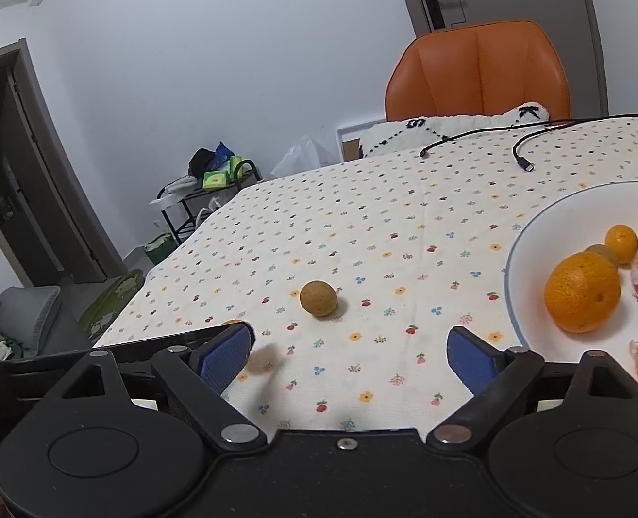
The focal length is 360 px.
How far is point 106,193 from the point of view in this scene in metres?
2.445

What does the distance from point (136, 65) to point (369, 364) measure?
230.3 cm

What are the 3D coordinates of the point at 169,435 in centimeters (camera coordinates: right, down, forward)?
(-2.7, 3.2, 5.5)

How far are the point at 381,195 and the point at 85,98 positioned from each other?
258.9 cm

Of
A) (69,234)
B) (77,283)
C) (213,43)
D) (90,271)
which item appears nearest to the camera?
(213,43)

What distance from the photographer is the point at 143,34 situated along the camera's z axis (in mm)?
1647

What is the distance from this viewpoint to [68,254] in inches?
105.10

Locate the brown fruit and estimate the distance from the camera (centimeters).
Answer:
(319, 297), 25.0 centimeters

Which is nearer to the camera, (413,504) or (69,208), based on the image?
(413,504)

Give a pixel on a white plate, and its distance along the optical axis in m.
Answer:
(556,214), 0.198 m

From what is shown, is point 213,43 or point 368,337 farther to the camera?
point 213,43

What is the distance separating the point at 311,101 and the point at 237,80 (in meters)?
0.428

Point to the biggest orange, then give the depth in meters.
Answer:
[582,291], 0.140 meters

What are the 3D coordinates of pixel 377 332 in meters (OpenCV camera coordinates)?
(0.037, 0.047, 0.227)

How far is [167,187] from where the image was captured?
1913 mm

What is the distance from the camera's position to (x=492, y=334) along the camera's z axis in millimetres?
189

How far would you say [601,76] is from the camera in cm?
113.9

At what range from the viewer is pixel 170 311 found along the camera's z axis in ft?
1.115

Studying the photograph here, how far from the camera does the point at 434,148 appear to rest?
47.2cm

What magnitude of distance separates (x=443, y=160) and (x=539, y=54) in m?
0.484
